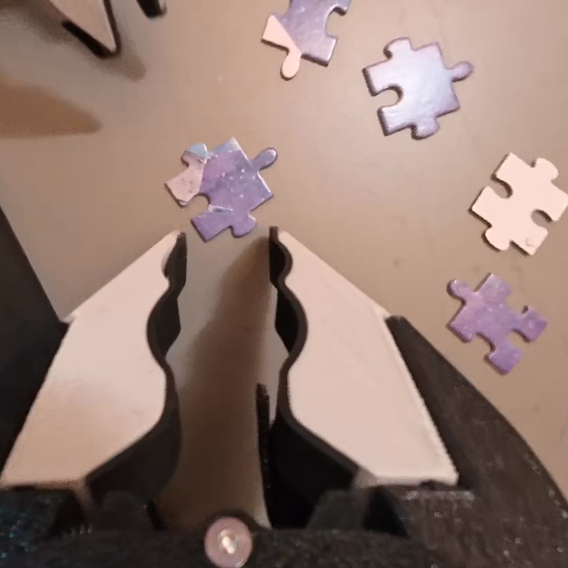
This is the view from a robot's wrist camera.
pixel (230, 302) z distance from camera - 0.16 m
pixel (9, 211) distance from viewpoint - 0.14 m
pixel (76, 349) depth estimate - 0.08 m
